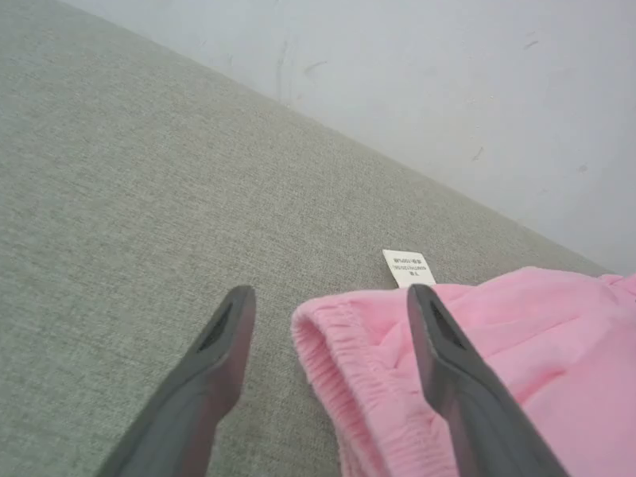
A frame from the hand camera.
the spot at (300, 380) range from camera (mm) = 148
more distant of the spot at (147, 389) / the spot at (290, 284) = spot at (290, 284)
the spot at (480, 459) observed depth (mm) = 60
